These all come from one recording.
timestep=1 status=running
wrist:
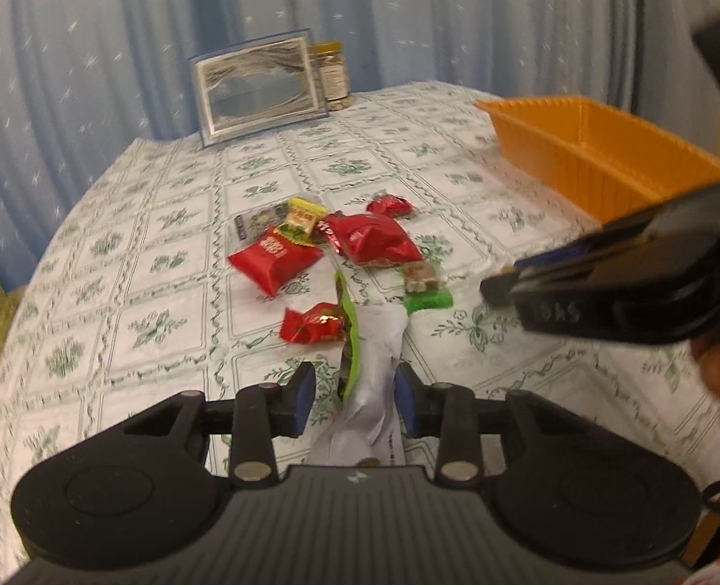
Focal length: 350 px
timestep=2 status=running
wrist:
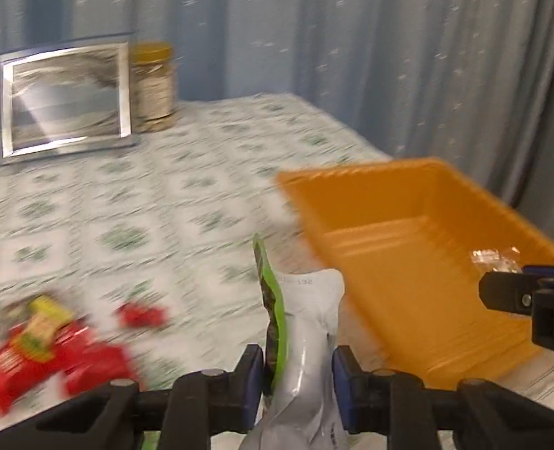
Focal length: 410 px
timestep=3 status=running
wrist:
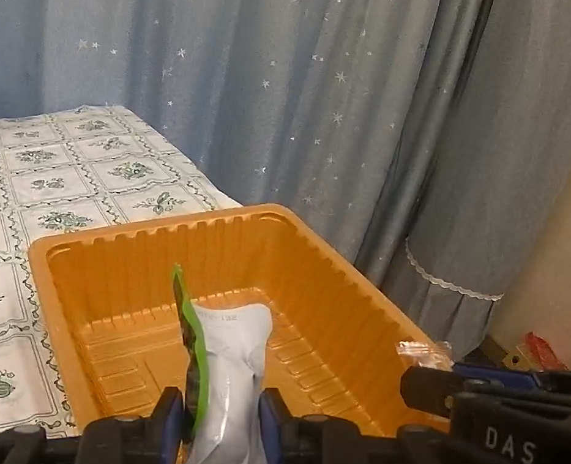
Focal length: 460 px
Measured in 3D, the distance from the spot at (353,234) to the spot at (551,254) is 69.0 centimeters.
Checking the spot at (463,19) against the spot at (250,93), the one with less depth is the spot at (250,93).
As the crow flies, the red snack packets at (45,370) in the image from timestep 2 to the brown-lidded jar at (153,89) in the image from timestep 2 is 48.3 centimeters.
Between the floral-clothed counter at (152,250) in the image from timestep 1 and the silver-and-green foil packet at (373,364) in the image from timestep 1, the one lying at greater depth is the floral-clothed counter.
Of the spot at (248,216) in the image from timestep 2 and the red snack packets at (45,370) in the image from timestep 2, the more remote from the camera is the spot at (248,216) in the image from timestep 2.
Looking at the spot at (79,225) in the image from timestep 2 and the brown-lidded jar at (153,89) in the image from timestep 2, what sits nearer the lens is the spot at (79,225) in the image from timestep 2.
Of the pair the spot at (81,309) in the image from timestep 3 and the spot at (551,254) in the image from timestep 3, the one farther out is the spot at (551,254) in the image from timestep 3.
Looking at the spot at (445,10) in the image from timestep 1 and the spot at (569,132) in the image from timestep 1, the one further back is the spot at (445,10) in the image from timestep 1.
